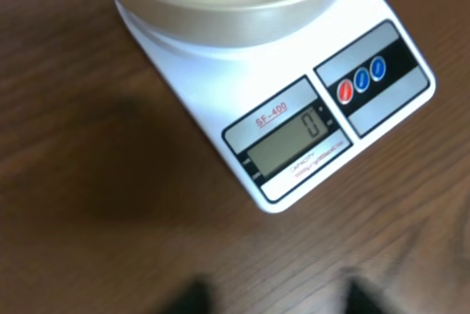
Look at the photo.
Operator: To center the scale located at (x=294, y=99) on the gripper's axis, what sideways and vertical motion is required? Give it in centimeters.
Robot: right: 1.0 centimeters; up: 2.8 centimeters
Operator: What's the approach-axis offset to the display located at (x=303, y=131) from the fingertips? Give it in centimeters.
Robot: 12.7 centimeters
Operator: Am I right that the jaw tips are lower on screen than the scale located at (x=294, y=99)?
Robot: yes
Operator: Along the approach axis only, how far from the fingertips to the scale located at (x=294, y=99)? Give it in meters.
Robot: 0.135 meters
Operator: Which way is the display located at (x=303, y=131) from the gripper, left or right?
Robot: right
